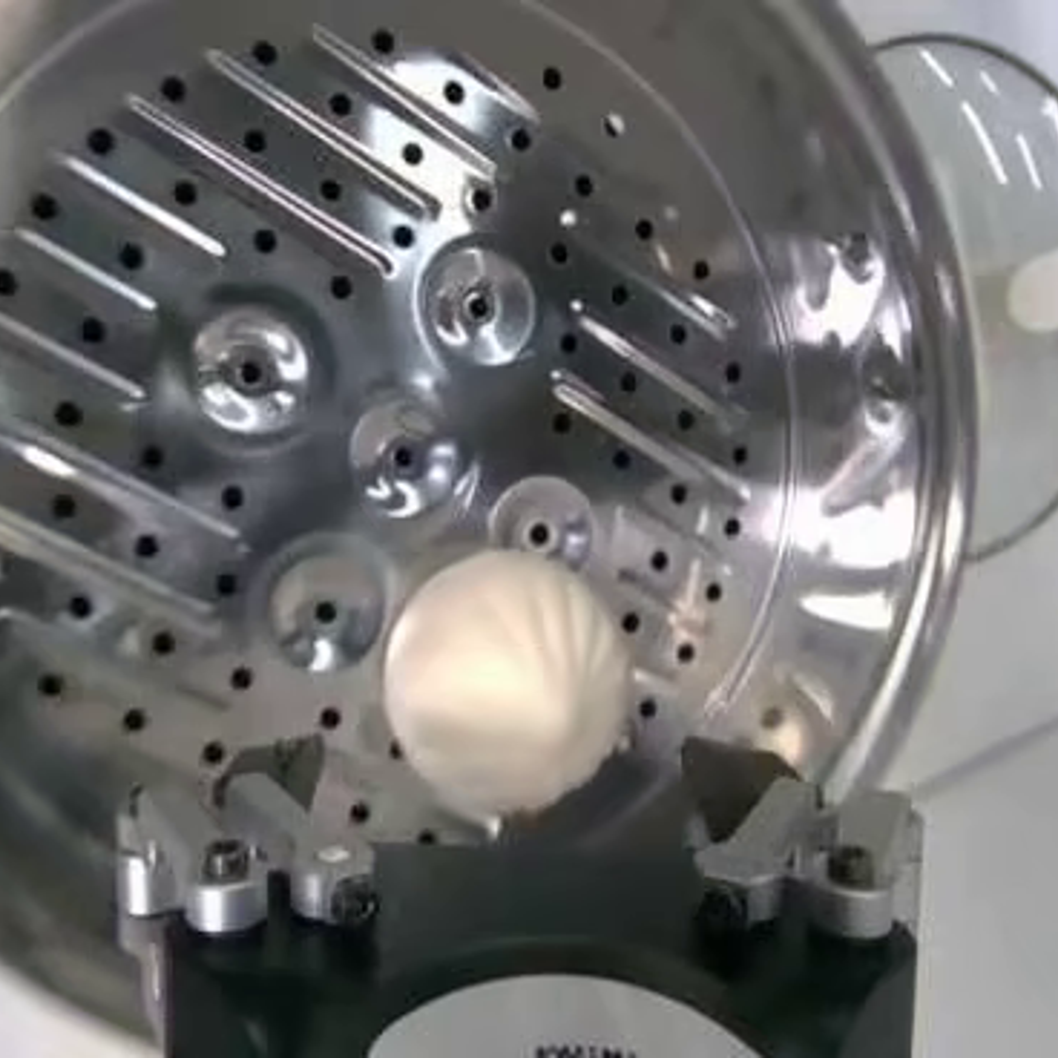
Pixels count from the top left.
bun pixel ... (510, 794)
